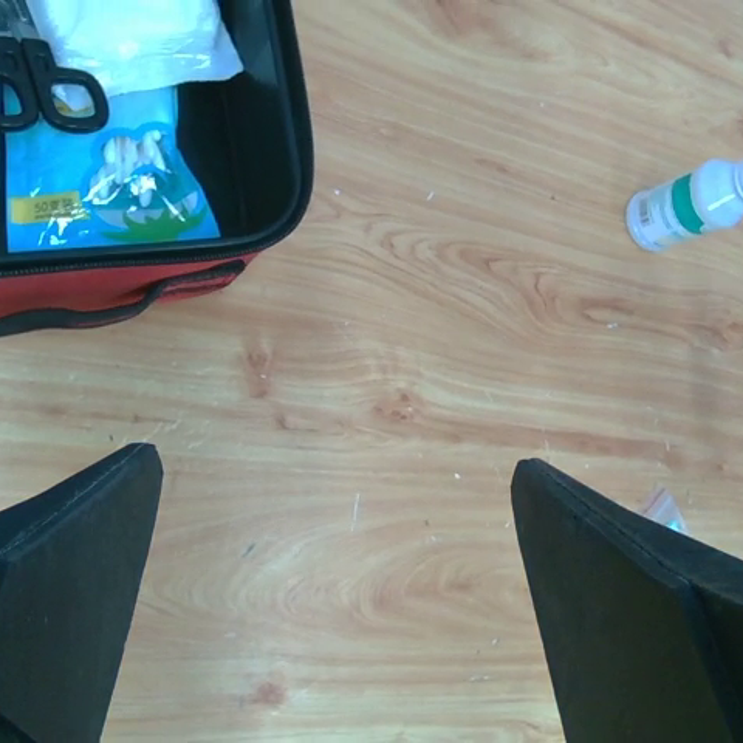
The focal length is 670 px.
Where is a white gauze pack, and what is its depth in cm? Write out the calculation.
Location: (152, 45)
Endpoints: (51, 47), (234, 47)
Size in pixels = 234 - 51 = 183 px
Physical size: about 8.4 cm
Distance = focal length * physical size / size in pixels = 670 * 8.4 / 183 = 30.8 cm
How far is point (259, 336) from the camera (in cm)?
36.4
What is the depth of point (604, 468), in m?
0.45
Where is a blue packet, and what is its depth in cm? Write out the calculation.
Location: (102, 189)
Endpoints: (6, 180), (185, 163)
Size in pixels = sqrt((185 - 6)^2 + (180 - 163)^2) = 180 px
Physical size: about 8.0 cm
Distance = focal length * physical size / size in pixels = 670 * 8.0 / 180 = 29.8 cm
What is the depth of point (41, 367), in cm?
31.7
